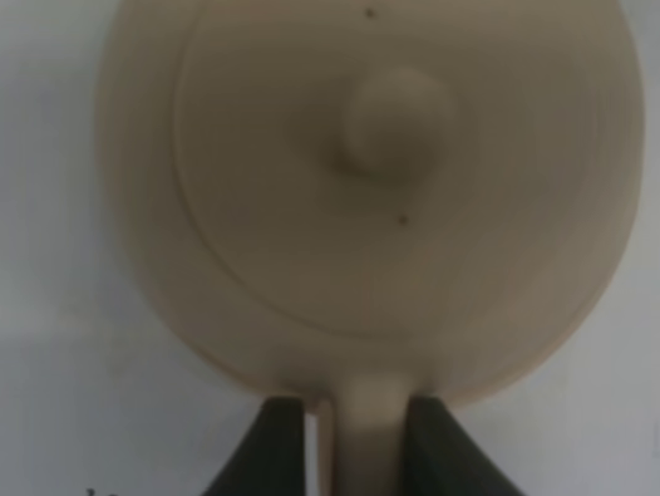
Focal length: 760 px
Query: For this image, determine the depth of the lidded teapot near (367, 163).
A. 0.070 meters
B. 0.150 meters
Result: B
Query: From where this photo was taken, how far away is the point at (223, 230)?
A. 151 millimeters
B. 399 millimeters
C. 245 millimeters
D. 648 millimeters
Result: A
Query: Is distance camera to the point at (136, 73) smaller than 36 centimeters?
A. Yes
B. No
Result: A
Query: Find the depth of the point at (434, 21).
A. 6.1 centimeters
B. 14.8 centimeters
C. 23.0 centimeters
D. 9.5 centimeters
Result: B
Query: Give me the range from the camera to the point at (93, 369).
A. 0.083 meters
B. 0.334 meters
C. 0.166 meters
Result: C
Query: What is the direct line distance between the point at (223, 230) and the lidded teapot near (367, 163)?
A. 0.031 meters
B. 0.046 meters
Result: A
